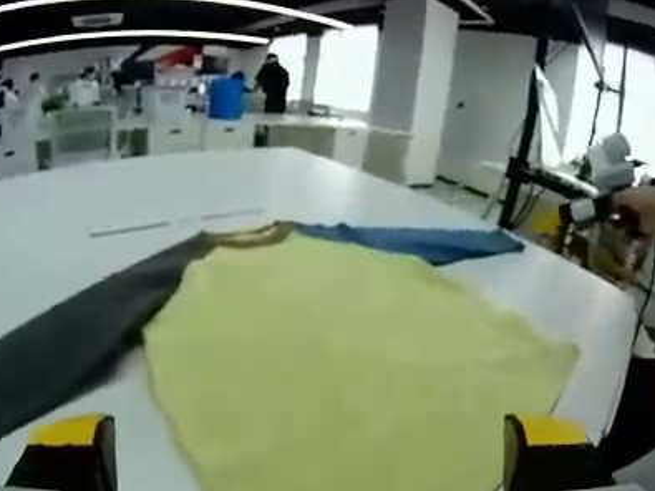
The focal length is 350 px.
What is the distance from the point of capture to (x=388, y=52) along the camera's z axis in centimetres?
418.2

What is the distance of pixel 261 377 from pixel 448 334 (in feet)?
0.615

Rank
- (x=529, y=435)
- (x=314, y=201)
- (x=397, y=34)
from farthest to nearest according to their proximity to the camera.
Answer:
(x=397, y=34) > (x=314, y=201) > (x=529, y=435)

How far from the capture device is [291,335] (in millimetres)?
292

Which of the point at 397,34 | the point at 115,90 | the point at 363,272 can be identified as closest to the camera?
the point at 363,272

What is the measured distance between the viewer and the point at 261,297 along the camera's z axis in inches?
13.34

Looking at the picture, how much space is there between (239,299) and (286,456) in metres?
0.175

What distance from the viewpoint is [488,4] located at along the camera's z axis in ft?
11.682

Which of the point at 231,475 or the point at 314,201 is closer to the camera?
the point at 231,475

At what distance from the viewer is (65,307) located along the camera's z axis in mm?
273

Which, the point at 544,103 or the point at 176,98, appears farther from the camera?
the point at 176,98

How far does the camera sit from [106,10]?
412.6 centimetres

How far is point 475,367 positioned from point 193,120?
96.55 inches

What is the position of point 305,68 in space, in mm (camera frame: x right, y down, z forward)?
(-361, -3273, 5927)

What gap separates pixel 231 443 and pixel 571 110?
5.184m

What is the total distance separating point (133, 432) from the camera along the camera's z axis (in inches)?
7.03

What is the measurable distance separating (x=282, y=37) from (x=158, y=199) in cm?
685.1

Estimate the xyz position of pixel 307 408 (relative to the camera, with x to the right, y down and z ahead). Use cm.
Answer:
(-1.3, 11.2, 22.3)

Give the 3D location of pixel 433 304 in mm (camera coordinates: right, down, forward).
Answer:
(116, 63, 369)

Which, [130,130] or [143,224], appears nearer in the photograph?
[143,224]

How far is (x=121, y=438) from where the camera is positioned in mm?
172

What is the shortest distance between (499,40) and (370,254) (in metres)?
5.233

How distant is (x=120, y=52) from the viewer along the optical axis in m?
4.983
